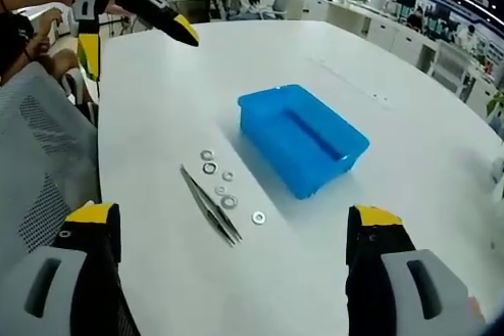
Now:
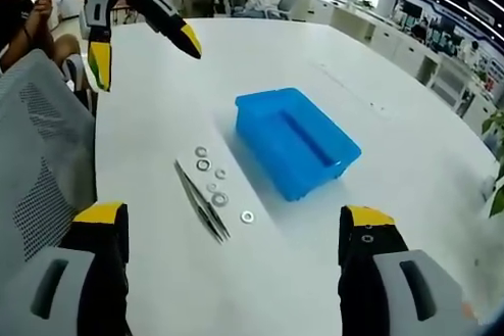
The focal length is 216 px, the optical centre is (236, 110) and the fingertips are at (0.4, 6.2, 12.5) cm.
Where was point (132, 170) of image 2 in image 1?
[137, 178]
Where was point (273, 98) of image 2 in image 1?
[276, 96]
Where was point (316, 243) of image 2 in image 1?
[330, 240]
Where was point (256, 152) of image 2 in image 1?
[263, 152]
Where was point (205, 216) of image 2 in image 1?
[215, 220]
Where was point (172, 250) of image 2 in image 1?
[183, 257]
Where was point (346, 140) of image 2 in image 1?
[353, 133]
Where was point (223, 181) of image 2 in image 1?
[231, 183]
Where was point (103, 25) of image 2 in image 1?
[91, 18]
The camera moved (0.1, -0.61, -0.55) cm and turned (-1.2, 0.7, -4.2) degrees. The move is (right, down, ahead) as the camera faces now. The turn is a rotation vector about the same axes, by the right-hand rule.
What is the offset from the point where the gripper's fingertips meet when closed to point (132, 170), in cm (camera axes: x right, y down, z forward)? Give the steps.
Same point in image 1: (137, 178)
Lens distortion: too large to triangulate
Depth ≈ 25.2 cm
Right of the camera ≈ -13.7 cm
Down from the camera ≈ 7.8 cm
From the fingertips = (right, down, depth) − fingertips = (-13.7, 7.8, 25.2) − (0.4, 6.2, 12.5) = (-14.1, 1.6, 12.7) cm
Would the fingertips close on that exact spot? no
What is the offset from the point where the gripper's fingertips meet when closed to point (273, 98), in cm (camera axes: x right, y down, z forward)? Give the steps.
Same point in image 1: (276, 96)
Lens distortion: small
Without the rotation = (276, 96) rotated by (1.2, -0.7, 4.2) degrees = (274, 94)
Shift in y = 94 − 98 = -4 px, too small to triangulate
Depth ≈ 35.7 cm
Right of the camera = (x − centre x) × depth / focal length = (273 − 236) × 35.7 / 216 = 6.1 cm
Down from the camera = (y − centre y) × depth / focal length = (98 − 110) × 35.7 / 216 = -2.0 cm
From the fingertips = (right, down, depth) − fingertips = (6.1, -2.0, 35.7) − (0.4, 6.2, 12.5) = (5.7, -8.2, 23.2) cm
Would the fingertips close on that exact spot? no
